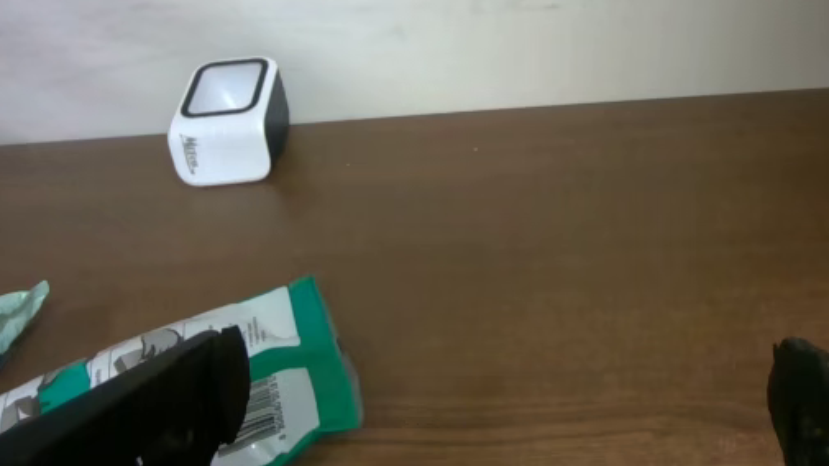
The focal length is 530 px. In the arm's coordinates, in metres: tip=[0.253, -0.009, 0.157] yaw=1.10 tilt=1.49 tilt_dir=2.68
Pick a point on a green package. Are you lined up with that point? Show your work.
Green package: at (304, 404)
Spot straight below the gripper: below the image
Gap right in the image ≈ -0.110 m
Gap up in the image ≈ 0.113 m
Image right, in the arm's axes = (cos(yaw), sin(yaw)) = (cos(1.10), sin(1.10)) = (0.454, 0.891)
Image up, in the arm's axes = (-sin(yaw), cos(yaw)) = (-0.891, 0.454)
Move = gap right × image right + gap up × image up = -0.110 × (0.454, 0.891) + 0.113 × (-0.891, 0.454) = (-0.151, -0.047) m
Goal = tip + move = (0.253, -0.009) + (-0.151, -0.047) = (0.102, -0.056) m
Distance to move = √((-0.151)² + (-0.047)²) = 0.158 m
Lined up (within 0.02 m)? 0.158 ≥ 0.02, so no
